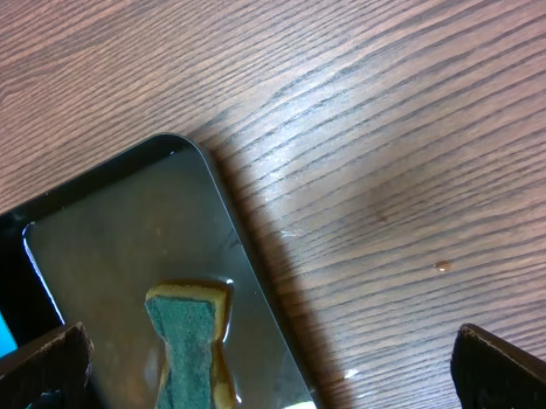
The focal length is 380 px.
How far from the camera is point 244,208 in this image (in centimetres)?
26.0

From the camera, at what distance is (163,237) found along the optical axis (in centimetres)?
27.2

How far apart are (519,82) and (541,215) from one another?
0.261 ft

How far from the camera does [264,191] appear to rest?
0.255 metres

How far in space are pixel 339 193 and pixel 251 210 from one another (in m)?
0.060

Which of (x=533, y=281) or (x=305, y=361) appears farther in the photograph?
(x=305, y=361)

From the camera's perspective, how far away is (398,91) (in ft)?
0.753

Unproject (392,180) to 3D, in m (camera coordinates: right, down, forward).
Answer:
(0.075, -0.015, 0.239)

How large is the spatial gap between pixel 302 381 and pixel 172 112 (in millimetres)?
210

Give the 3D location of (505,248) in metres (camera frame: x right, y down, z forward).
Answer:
(0.143, 0.027, 0.233)

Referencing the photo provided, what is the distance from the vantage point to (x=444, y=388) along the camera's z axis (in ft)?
0.835

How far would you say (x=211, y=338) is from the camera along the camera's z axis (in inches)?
9.95

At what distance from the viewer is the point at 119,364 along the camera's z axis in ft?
0.974

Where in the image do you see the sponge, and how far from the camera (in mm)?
(188,345), 253 mm

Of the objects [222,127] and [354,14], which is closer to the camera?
[354,14]

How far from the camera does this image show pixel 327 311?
261mm

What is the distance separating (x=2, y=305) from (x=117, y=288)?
77 mm

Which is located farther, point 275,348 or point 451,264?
point 275,348
